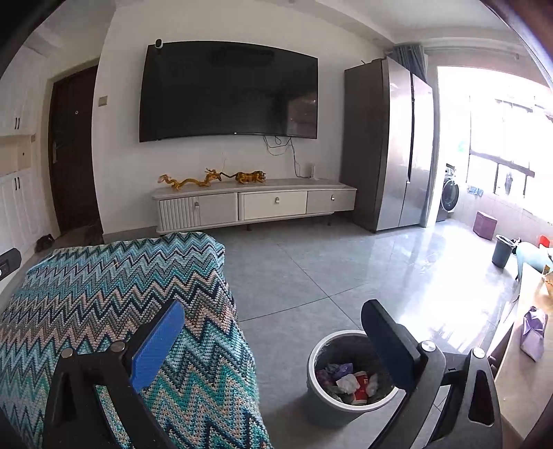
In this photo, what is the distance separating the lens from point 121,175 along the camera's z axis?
1.344 metres

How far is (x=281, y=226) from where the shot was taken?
192.8cm

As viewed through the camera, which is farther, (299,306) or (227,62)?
(227,62)

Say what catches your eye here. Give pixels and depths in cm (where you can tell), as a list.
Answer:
- pale table (522,379)
- wall television (228,91): 137.4 cm
- purple box (486,225)
- TV cabinet (255,203): 163.4 cm
- zigzag cover (114,310): 27.8 cm
- steel fridge (390,142): 150.6 cm

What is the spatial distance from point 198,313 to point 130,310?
0.128 metres

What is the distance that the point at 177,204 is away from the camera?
138.7 centimetres

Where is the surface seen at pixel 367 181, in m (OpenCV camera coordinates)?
(0.908, -0.562, 1.834)

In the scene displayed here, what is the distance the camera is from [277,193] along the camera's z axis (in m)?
1.667

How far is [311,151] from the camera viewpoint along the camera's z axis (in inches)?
76.41

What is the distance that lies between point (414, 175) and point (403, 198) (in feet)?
0.971

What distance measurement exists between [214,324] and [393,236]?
2.036 metres

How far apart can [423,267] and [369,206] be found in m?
0.796

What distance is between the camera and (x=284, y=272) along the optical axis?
1261 mm

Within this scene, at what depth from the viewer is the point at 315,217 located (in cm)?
213.5

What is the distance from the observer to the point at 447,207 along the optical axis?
7.718ft

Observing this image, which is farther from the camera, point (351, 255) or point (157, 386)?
point (351, 255)

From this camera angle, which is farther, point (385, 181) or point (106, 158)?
point (385, 181)

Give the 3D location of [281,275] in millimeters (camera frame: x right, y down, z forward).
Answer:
(51, 201, 1235)
